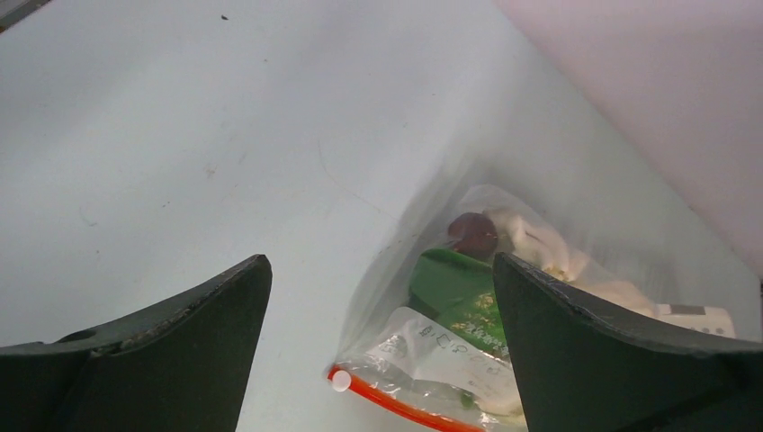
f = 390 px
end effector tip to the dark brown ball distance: 0.250 meters.
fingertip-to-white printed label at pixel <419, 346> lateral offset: Right 0.032 meters.
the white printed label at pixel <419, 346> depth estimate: 0.329 meters.
